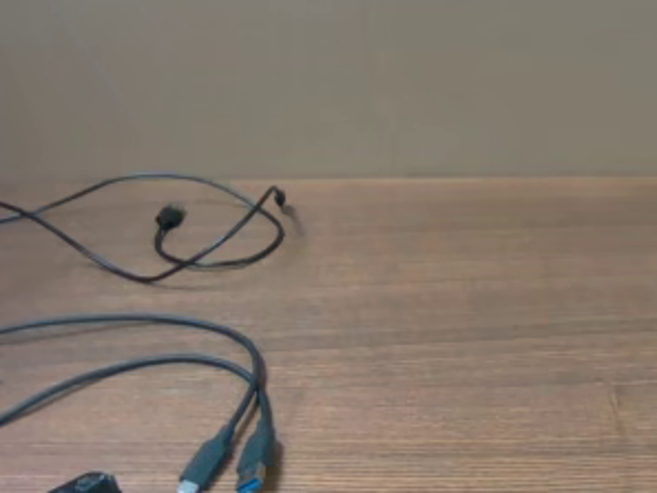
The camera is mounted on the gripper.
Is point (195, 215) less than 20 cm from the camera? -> no
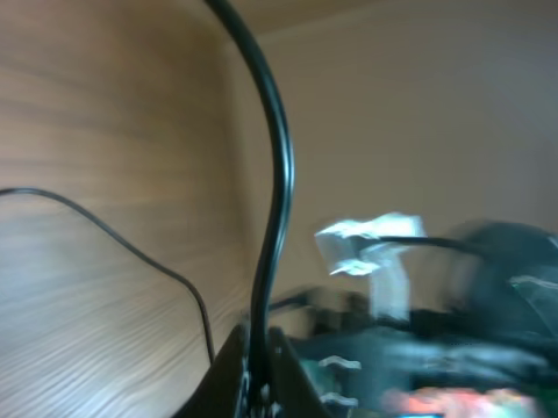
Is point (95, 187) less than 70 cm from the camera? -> yes
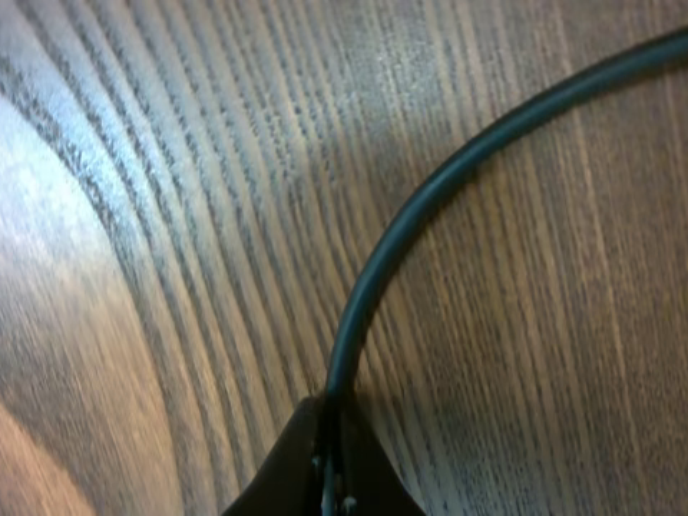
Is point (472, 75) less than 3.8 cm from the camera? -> no
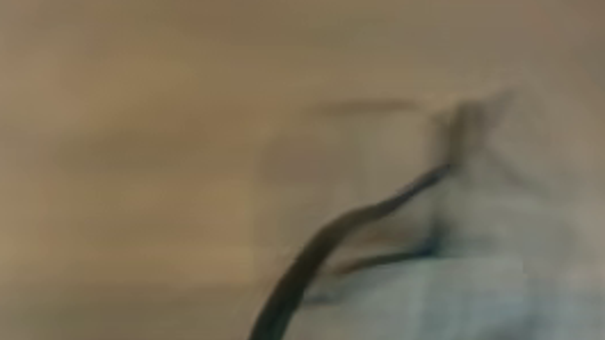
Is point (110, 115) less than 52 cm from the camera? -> yes
